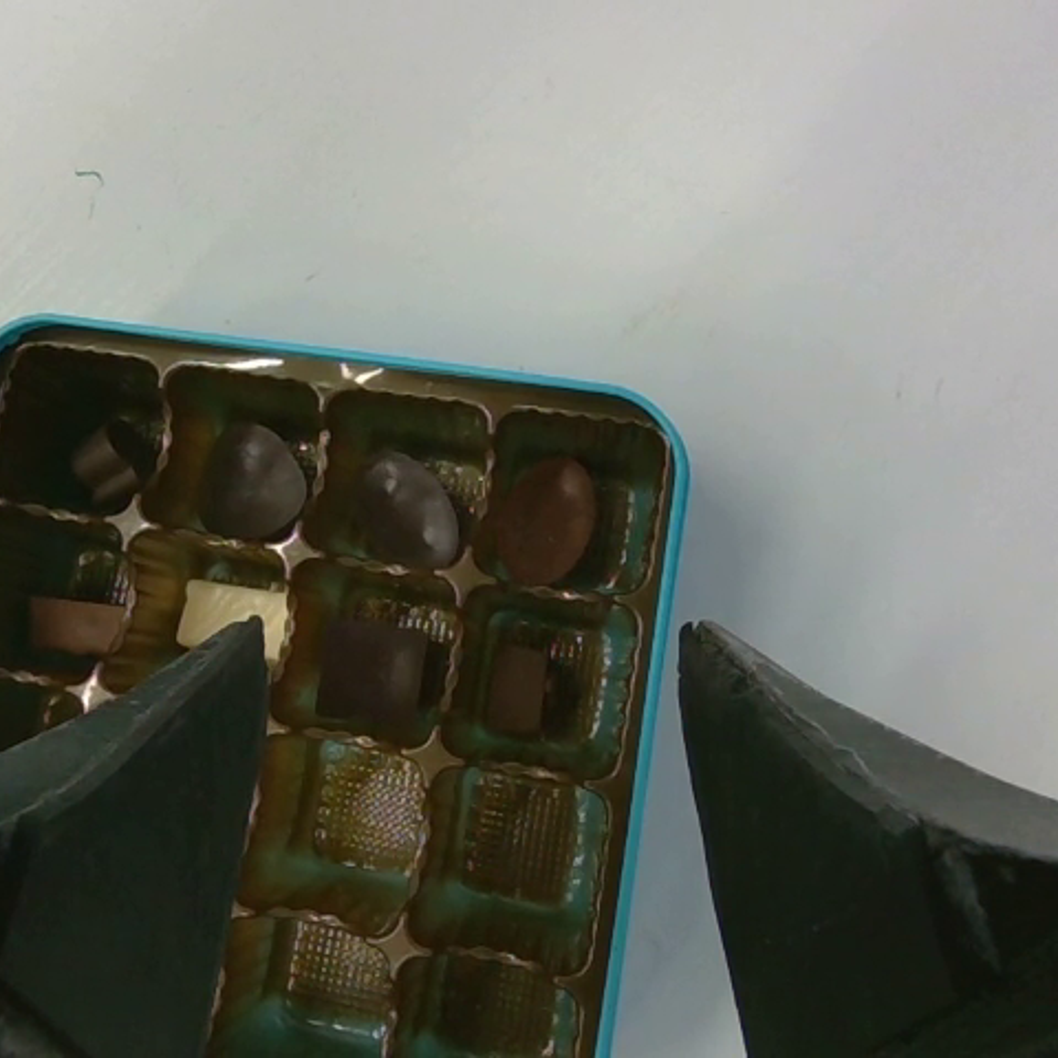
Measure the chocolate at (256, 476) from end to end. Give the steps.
Real span ≈ 3.0 cm
Endpoints: (247, 539), (264, 428)
Span in pixels = √((264 − 247)² + (539 − 428)²) = 112 px
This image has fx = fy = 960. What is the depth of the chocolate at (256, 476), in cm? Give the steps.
Distance = focal length × real span ÷ span in pixels = 960 × 3.0 ÷ 112 = 25.7 cm
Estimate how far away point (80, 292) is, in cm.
30.6
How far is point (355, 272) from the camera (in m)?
0.297
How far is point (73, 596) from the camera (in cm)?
25.7
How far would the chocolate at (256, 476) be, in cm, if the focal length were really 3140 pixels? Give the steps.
Distance = focal length × real span ÷ span in pixels = 3140 × 3.0 ÷ 112 = 84.1 cm
